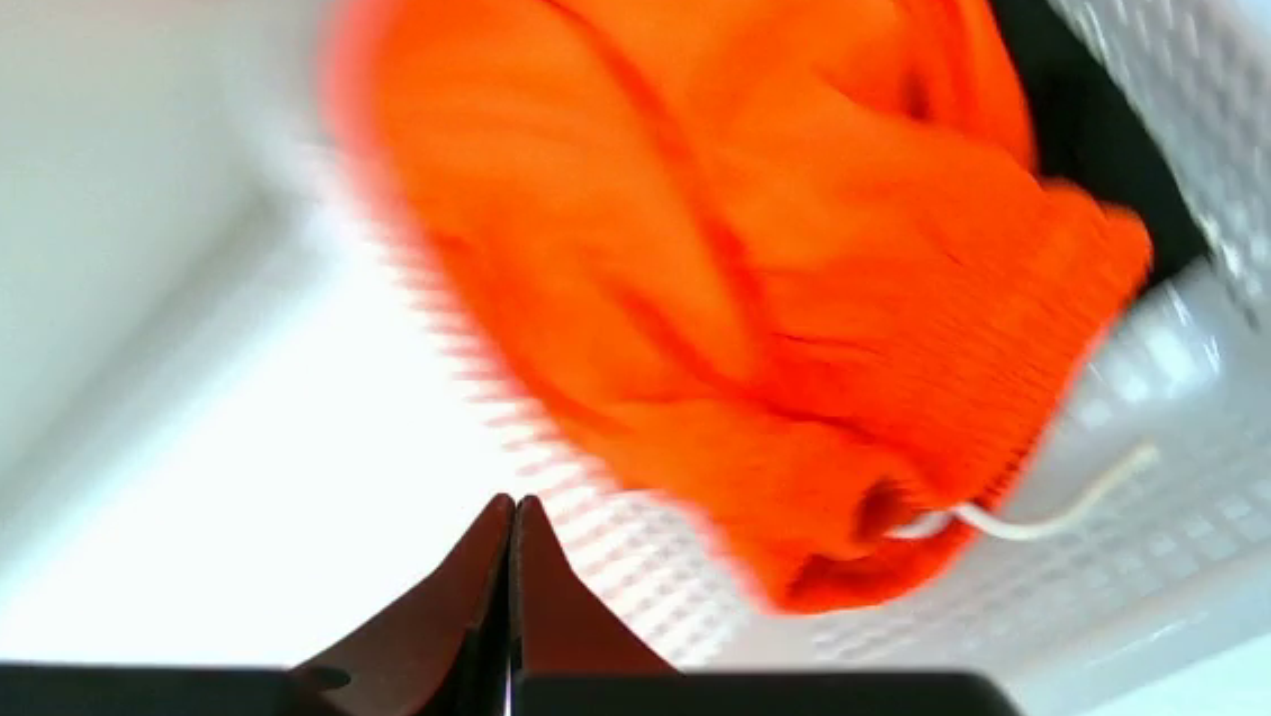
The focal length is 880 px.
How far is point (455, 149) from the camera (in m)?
0.319
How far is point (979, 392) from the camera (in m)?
0.285
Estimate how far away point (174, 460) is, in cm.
52.4
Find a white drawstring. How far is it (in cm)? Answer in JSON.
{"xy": [1015, 530], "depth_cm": 32.3}
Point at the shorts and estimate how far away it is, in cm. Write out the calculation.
Location: (732, 242)
Edges: (498, 363), (1004, 47)
Apparent size = √((1004 − 498)² + (363 − 47)²) = 597 px
Real size ≈ 19.6 cm
Distance = focal length × real size / apparent size = 880 × 19.6 / 597 = 28.9 cm
